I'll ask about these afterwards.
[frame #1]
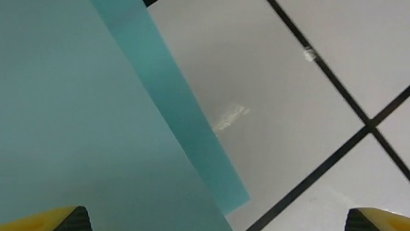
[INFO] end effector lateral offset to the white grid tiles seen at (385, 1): Right: 7.8 centimetres
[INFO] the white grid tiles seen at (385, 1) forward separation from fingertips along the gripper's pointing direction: 10.5 centimetres
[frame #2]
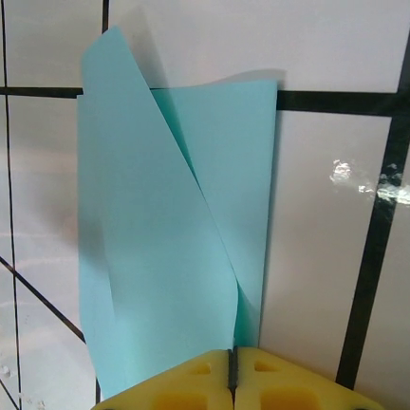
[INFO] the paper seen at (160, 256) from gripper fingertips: 3.9 centimetres
